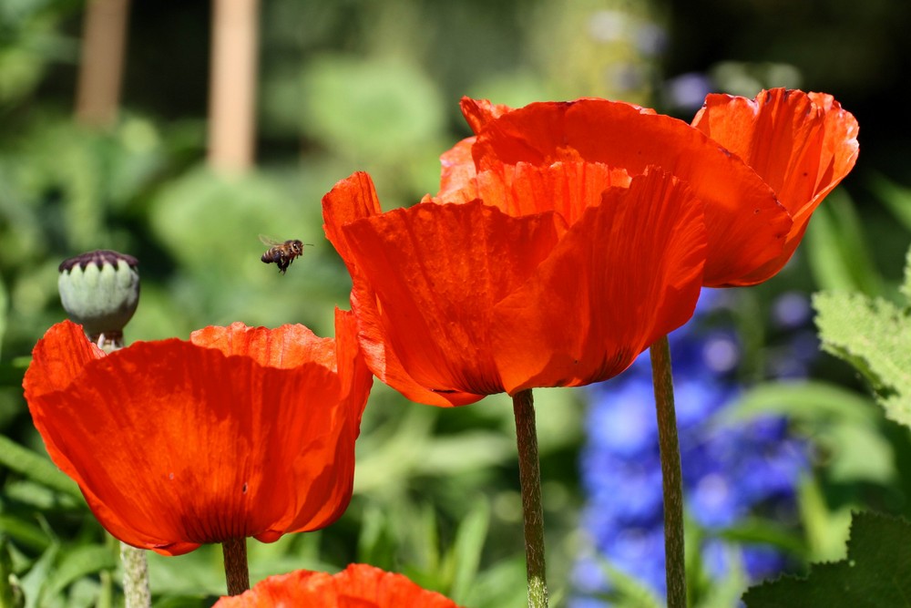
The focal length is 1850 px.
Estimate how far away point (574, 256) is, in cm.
52.5
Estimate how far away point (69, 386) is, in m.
0.51
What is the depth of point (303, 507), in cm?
53.5
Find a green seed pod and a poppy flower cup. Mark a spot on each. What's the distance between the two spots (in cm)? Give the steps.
Green seed pod: pixel (100, 293), depth ≈ 59.4 cm
Poppy flower cup: pixel (706, 155), depth ≈ 54.8 cm
Gap in the image plane ≈ 19.3 cm
Depth gap = 59.4 - 54.8 = 4.6 cm
Total distance = √(gap in the image plane² + depth gap²) = √(19.3² + 4.6²) = 19.8 cm
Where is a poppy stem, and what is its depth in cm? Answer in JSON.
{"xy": [236, 565], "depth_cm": 54.4}
